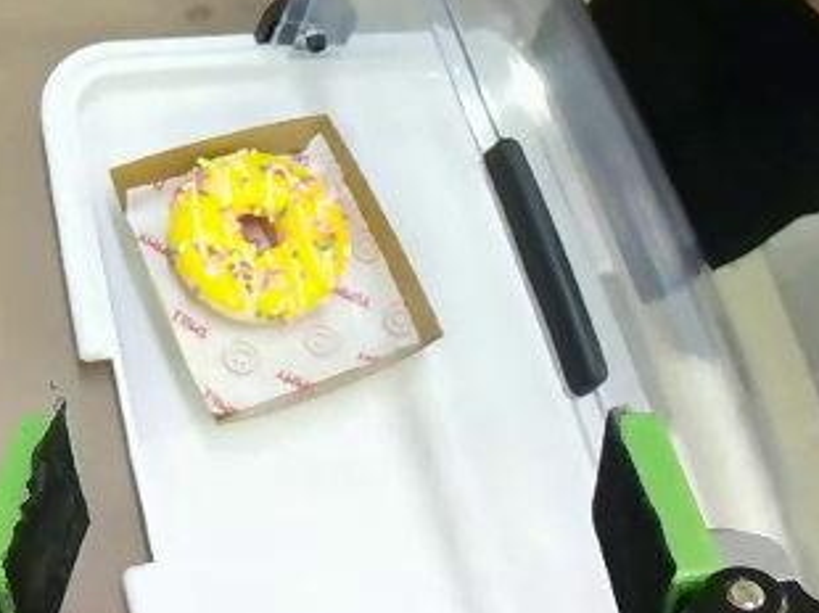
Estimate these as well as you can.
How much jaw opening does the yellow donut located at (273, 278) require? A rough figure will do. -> 4 inches
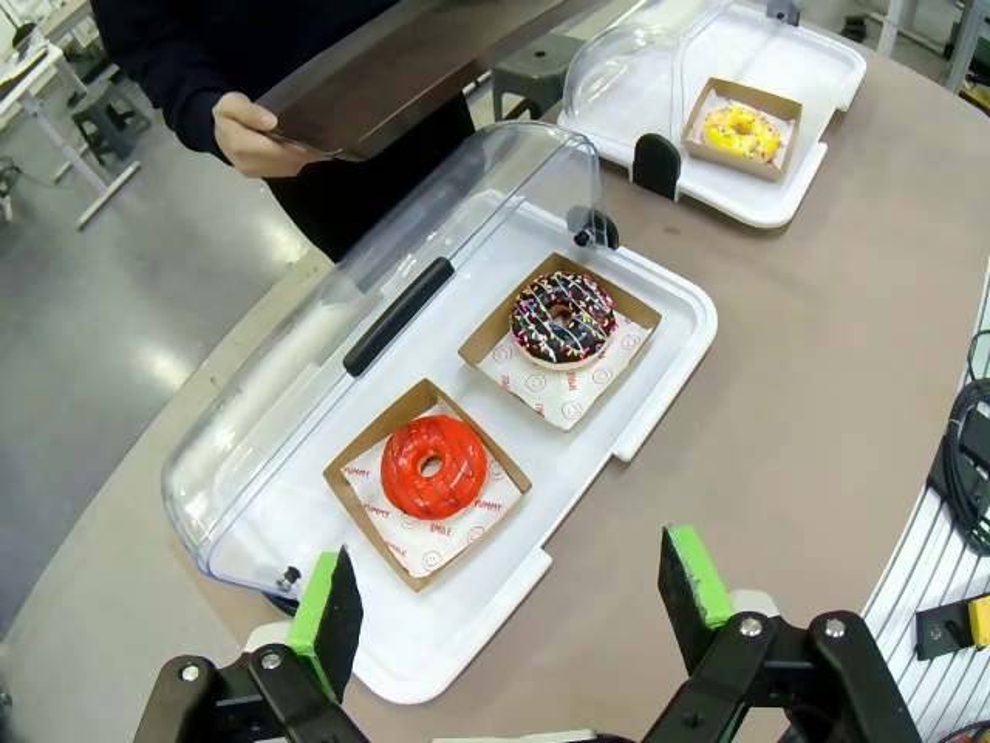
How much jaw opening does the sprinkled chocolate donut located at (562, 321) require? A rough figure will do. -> 3 inches
